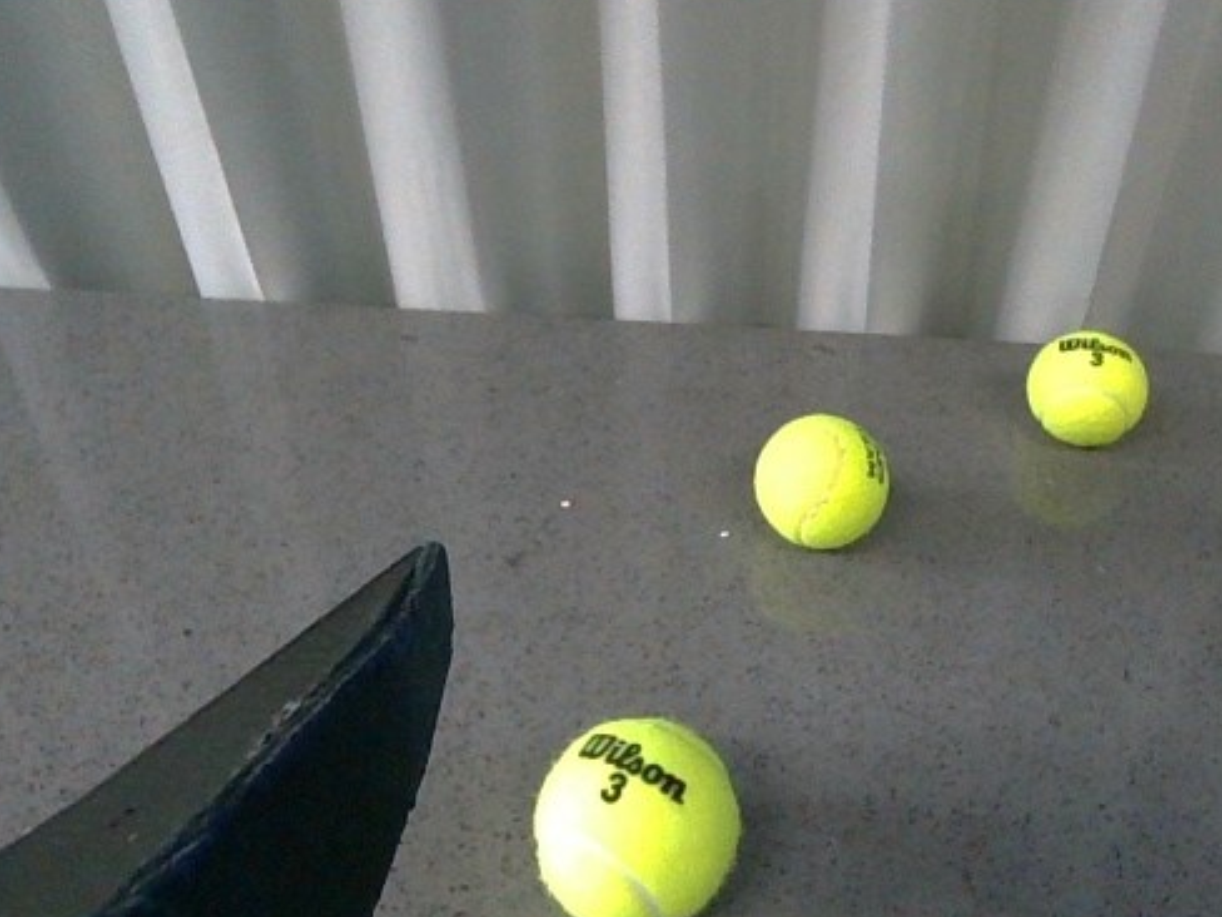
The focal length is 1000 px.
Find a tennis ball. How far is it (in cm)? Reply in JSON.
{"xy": [637, 815], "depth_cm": 31.1}
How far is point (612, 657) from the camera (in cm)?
44.1
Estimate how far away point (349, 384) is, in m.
0.621
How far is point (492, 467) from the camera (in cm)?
55.6
